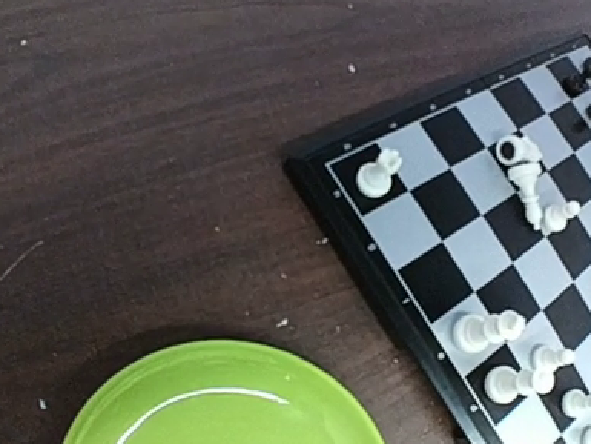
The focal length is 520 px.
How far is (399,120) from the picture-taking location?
0.28 metres

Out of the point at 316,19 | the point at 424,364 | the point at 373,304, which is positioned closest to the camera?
the point at 424,364

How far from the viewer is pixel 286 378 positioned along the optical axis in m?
0.22

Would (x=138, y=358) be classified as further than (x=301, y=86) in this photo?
No

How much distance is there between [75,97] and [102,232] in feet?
0.26

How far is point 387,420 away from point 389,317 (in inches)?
2.06

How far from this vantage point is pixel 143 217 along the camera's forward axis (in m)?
0.25

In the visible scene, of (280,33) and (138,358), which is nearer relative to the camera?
(138,358)

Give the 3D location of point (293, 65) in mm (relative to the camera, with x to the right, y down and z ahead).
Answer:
(-2, -93, 298)

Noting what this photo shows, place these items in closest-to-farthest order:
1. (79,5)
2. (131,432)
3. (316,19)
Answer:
(131,432)
(79,5)
(316,19)

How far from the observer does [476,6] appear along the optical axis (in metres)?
0.35

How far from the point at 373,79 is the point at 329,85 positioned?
3.0cm

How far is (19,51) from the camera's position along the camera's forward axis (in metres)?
0.27

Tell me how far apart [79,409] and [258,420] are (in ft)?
0.27

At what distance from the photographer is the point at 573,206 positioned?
277 mm

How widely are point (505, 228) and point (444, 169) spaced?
4.8 cm

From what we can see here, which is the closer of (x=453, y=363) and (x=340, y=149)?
(x=453, y=363)

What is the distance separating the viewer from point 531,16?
368 millimetres

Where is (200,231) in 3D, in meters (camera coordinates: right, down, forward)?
(-0.047, 0.005, 0.253)

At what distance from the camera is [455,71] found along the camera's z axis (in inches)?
12.78

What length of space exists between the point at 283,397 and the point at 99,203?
0.424ft

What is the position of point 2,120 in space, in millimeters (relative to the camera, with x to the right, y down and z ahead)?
(-161, -54, 249)

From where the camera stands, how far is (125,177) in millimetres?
254
